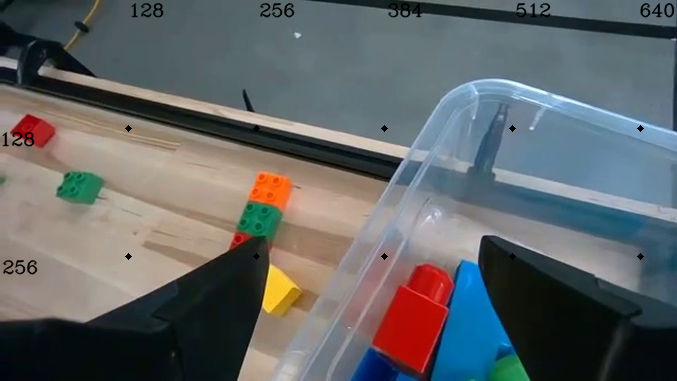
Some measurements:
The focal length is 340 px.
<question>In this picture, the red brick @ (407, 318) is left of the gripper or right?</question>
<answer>Should be right.</answer>
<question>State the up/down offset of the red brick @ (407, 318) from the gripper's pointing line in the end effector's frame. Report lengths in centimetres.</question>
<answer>Move 8.3 cm down.</answer>
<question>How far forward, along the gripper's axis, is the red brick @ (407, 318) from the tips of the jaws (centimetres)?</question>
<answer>Close to 6.4 cm.</answer>
